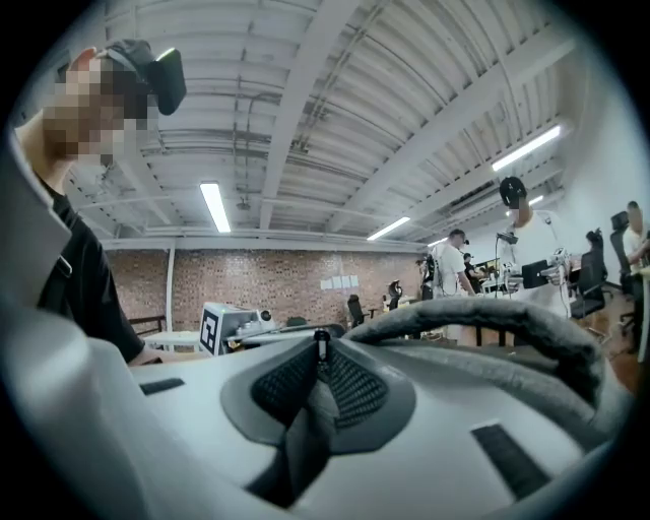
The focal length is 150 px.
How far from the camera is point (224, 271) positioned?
113.52 inches

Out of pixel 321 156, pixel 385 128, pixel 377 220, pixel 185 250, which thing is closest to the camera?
pixel 385 128

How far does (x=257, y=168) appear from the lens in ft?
6.09

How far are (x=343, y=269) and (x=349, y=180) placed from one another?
2.42 meters

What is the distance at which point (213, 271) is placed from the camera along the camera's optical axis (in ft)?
9.11

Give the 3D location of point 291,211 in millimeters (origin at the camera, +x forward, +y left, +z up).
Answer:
(3103, 661, 989)

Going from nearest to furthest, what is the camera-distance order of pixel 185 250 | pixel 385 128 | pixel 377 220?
pixel 385 128
pixel 185 250
pixel 377 220

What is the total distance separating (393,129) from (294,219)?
102.41 inches

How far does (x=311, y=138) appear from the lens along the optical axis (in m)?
1.55

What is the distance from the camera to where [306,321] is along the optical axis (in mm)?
3288

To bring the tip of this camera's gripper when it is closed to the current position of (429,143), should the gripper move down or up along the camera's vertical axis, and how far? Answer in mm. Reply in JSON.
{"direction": "up", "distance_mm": 1430}

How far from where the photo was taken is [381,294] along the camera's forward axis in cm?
453.6

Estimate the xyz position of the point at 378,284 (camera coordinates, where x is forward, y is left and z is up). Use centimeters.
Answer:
(457.3, -170.8, -81.6)

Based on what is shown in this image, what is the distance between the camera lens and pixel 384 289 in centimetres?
463.8

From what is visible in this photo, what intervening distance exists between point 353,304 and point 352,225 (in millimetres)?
1958

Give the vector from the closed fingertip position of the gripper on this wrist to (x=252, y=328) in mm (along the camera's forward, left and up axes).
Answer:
(73, 86, -38)

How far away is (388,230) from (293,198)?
6.657 feet

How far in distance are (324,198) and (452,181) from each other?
2.67 meters

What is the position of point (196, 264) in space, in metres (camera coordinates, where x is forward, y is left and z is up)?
(2.636, 2.626, -0.121)

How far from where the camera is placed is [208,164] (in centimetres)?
155.1

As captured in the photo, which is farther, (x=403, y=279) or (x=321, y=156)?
(x=403, y=279)

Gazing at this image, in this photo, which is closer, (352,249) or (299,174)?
(299,174)

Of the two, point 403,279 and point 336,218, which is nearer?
point 336,218

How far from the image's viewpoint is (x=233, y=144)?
1.41 metres

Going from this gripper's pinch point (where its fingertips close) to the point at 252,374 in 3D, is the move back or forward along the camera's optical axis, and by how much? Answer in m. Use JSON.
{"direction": "back", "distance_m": 0.045}

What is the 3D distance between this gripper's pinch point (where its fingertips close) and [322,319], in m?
3.73

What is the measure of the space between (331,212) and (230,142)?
7.788 ft
